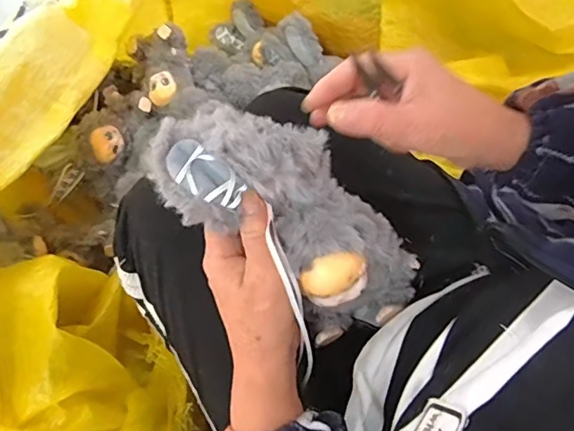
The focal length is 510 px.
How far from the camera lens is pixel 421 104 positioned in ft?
1.020

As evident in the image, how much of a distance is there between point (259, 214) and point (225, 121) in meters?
0.064

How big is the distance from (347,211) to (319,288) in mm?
54

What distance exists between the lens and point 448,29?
2.575 ft

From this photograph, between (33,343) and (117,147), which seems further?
(117,147)

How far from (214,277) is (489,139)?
0.193m

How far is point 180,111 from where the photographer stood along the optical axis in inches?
31.04

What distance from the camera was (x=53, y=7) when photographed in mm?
683

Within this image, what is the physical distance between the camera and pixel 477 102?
0.317 meters

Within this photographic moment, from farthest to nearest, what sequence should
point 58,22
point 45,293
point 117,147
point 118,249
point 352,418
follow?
1. point 117,147
2. point 58,22
3. point 45,293
4. point 118,249
5. point 352,418

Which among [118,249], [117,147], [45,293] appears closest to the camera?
[118,249]

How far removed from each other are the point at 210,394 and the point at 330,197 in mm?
205

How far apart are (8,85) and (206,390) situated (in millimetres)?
473

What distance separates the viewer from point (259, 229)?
324 millimetres

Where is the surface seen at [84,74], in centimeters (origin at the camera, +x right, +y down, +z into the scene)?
(-27.7, -19.3, 69.9)

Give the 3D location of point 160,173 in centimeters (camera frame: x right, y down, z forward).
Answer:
(-8.1, -2.7, 32.9)

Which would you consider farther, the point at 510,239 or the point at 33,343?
the point at 33,343

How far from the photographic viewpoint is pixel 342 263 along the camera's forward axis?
33.4 centimetres

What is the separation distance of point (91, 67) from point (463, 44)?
55.5cm

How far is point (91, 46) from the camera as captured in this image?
70.7 centimetres

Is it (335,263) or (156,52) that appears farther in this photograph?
(156,52)

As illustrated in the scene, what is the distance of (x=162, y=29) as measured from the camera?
79.4 centimetres

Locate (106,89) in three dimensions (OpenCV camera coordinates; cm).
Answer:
(-30.4, -21.2, 86.1)
